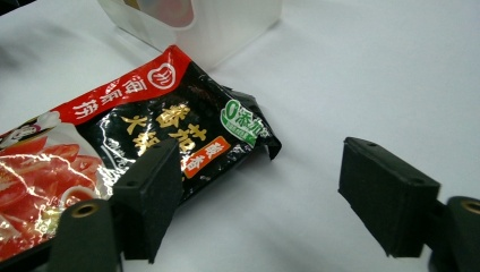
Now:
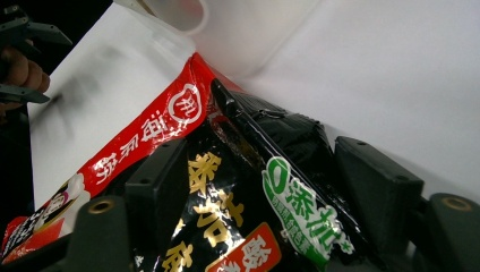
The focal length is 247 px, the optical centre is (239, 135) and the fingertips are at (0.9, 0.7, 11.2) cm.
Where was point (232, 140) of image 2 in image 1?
[199, 97]
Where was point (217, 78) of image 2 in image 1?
[194, 62]
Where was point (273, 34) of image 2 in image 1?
[226, 47]
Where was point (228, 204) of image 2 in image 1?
[195, 130]
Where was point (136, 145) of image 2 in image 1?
[120, 94]
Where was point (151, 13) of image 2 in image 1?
[135, 8]
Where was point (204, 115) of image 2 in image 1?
[177, 84]
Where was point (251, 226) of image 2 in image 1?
[211, 139]
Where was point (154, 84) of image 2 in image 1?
[118, 66]
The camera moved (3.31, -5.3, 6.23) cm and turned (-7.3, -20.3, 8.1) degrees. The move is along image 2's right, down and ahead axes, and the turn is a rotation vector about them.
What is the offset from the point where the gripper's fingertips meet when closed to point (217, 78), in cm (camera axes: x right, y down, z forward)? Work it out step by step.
Match in image 1: (194, 62)
Lens distortion: small
Without the rotation = (194, 62) rotated by (7.3, 20.3, -8.1) degrees = (270, 28)
Shift in x = 270 - 217 = 53 px
Pixels from centre = 270 - 239 = 31 px
Depth = (focal length · move right - pixels from centre · move ahead) / shift = (247 · 3.31 - 31 · 6.23) / 53 = (817.57 - 193.13) / 53 = 624.44 / 53 = 11.8 cm
Right of the camera = (x - centre x) · depth / focal length = (217 - 239) · 11.8 / 247 = -1.1 cm
Down from the camera = (y - centre y) · depth / focal length = (78 - 135) · 11.8 / 247 = -2.7 cm
From the fingertips = (right, down, depth) - fingertips = (-1.1, -2.7, 11.8) - (0.9, 0.7, 11.2) = (-2.0, -3.4, 0.6) cm
Would the fingertips close on that exact spot? no
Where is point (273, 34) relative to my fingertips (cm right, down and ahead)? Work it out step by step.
Match in image 1: (226, 47)
Lens distortion: small
Without the rotation = (226, 47) rotated by (7.3, 20.3, -8.1) degrees = (301, 2)
Shift in y = 2 - 34 = -32 px
Pixels from centre = 2 - 135 = -133 px
Depth = (focal length · move down - pixels from centre · move ahead) / shift = (247 · (-5.3) - (-133) · 6.23) / (-32) = (-1309.1 - (-828.59)) / (-32) = -480.51 / (-32) = 15.0 cm
Right of the camera = (x - centre x) · depth / focal length = (273 - 239) · 15.0 / 247 = 2.1 cm
Down from the camera = (y - centre y) · depth / focal length = (34 - 135) · 15.0 / 247 = -6.1 cm
From the fingertips = (right, down, depth) - fingertips = (2.1, -6.1, 15.0) - (0.9, 0.7, 11.2) = (1.2, -6.8, 3.8) cm
Would the fingertips close on that exact spot? no
